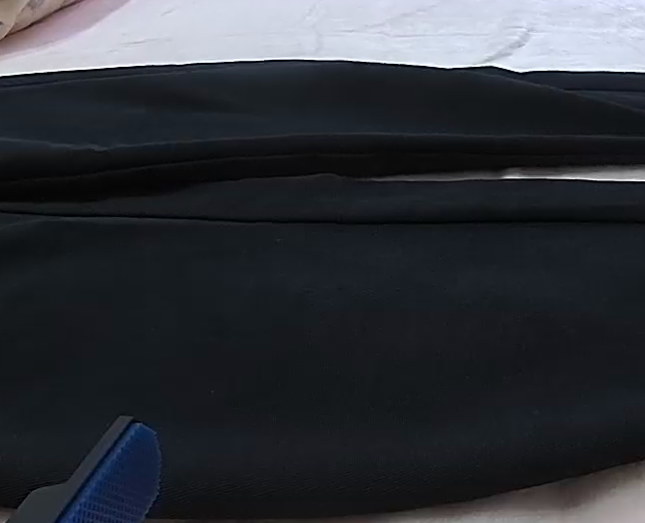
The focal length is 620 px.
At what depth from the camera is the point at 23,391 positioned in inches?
7.50

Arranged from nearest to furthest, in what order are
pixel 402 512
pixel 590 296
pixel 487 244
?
1. pixel 402 512
2. pixel 590 296
3. pixel 487 244

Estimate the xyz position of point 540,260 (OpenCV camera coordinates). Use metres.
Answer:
(0.086, 0.000, 0.236)

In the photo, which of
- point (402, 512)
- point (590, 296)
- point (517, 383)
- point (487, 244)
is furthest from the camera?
point (487, 244)

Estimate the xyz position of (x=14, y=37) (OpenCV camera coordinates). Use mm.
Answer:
(-384, -263, 653)

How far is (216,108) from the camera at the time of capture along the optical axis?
0.402 m

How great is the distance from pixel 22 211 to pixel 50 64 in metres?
0.341

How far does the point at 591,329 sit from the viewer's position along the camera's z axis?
0.650 feet

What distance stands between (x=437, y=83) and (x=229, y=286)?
8.49 inches

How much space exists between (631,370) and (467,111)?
21.5 centimetres

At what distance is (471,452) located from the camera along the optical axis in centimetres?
16.1

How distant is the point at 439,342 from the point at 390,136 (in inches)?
5.64

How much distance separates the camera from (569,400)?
172 mm

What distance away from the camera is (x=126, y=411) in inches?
7.25

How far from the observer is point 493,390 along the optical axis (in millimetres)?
181

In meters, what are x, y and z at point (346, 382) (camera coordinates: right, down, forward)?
(0.007, 0.037, 0.190)

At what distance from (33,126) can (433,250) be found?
29.6 cm

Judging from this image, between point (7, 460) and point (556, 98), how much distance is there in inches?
13.62

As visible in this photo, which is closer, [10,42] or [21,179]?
[21,179]

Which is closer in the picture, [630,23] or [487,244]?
[487,244]

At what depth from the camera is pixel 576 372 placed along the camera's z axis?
0.182 m

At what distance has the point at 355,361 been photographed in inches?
7.76

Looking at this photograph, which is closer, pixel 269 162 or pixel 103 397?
pixel 103 397
